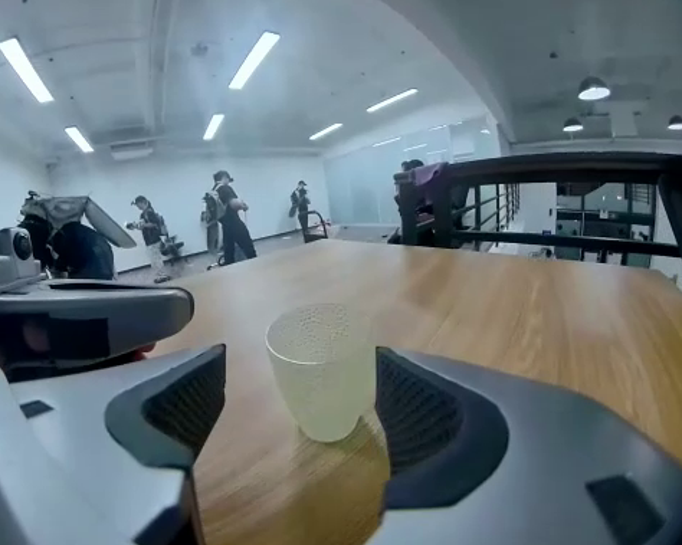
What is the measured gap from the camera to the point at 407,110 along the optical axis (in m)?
4.518

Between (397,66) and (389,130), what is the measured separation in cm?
164.4

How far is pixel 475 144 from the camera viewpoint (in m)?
4.148

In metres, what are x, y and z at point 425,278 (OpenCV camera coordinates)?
(0.200, 0.016, 0.516)

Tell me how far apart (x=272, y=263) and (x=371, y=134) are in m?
5.918

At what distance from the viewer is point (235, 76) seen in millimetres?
1983

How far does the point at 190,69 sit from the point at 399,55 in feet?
12.968

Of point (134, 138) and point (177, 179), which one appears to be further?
point (177, 179)

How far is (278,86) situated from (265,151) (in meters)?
2.063

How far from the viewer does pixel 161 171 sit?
3.887 metres

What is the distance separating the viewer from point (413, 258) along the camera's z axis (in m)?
0.676

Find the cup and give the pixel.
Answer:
[324, 373]

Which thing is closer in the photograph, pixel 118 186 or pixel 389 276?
pixel 389 276

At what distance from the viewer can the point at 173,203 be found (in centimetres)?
430.2

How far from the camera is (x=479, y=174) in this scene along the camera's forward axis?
66.1cm

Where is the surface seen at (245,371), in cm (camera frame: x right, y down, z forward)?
(-12.6, 14.1, 27.0)

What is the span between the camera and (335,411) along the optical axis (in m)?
0.160

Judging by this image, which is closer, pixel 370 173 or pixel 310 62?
pixel 310 62
